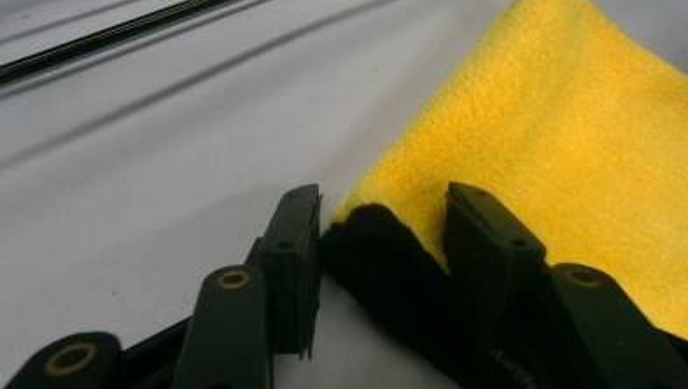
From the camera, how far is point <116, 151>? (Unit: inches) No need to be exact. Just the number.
4
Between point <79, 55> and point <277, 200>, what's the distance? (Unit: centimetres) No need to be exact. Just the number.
8
